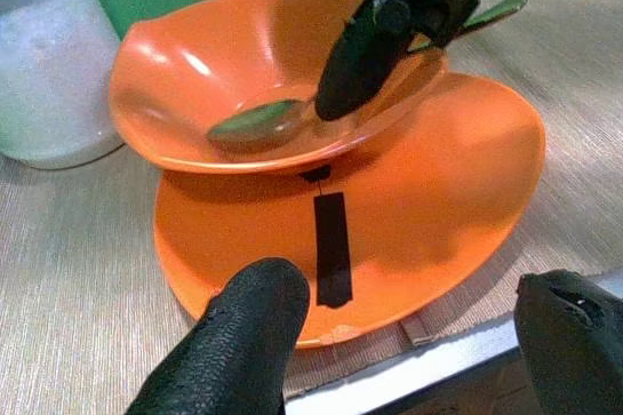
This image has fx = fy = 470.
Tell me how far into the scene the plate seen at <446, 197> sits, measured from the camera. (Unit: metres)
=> around 0.250m
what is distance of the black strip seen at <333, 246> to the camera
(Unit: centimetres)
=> around 24.0cm
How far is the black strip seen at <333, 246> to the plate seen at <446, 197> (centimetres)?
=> around 6.6cm
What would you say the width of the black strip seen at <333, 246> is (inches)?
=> around 0.6in
